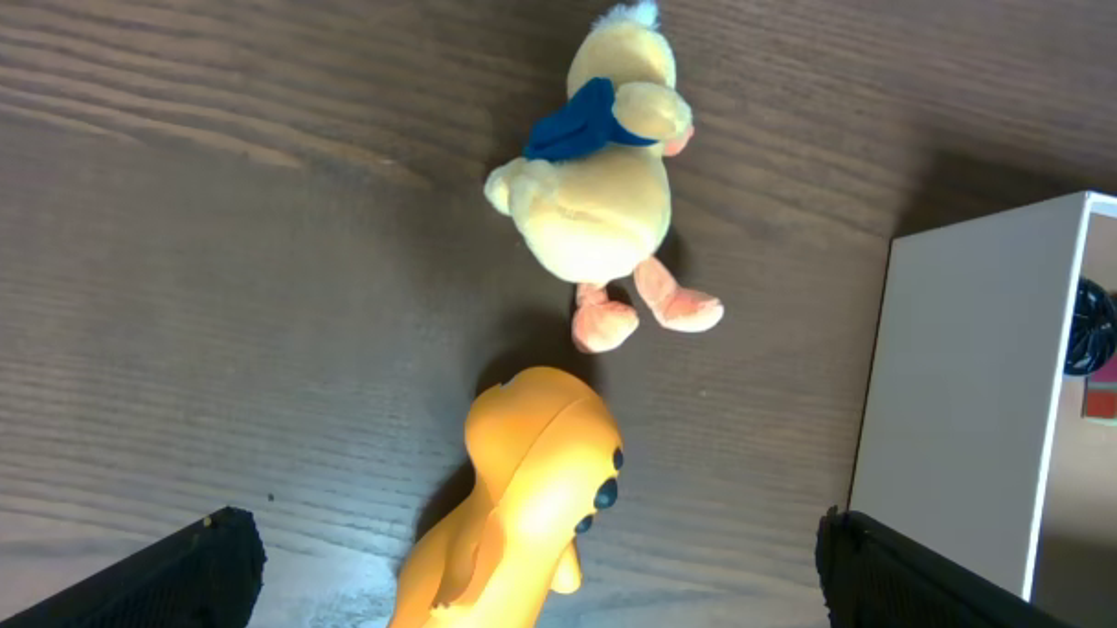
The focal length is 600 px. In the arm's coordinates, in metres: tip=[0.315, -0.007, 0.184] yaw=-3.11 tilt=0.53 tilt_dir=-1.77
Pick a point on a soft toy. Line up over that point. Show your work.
Soft toy: pixel (585, 195)
Going straight down, the gripper lands at: (483, 436)
Gap right in the picture ≈ 0.038 m
Gap up in the picture ≈ 0.095 m
Picture right, in the arm's axes = (cos(yaw), sin(yaw)) = (cos(-3.11), sin(-3.11)) = (-1.000, -0.032)
Picture up, in the arm's axes = (-sin(yaw), cos(yaw)) = (0.032, -1.000)
Move = gap right × picture right + gap up × picture up = 0.038 × (-1.000, -0.032) + 0.095 × (0.032, -1.000) = (-0.035, -0.096) m
Target = tip + move = (0.315, -0.007) + (-0.035, -0.096) = (0.280, -0.103) m
Distance to move = √((-0.035)² + (-0.096)²) = 0.102 m
Lined up before the move (within 0.02 m)? 0.102 ≥ 0.02, so no
